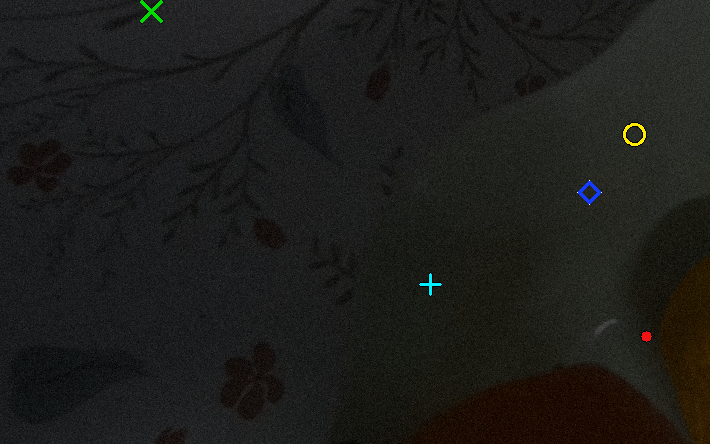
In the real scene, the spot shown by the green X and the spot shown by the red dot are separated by 170 millimeters, point to point.
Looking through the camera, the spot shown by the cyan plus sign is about 124 millimeters away.
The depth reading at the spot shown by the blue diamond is 129 millimeters.
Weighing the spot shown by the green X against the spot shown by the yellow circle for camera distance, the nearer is the spot shown by the yellow circle.
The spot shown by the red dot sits 155 millimeters from the camera.
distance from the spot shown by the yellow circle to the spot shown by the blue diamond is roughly 16 millimeters
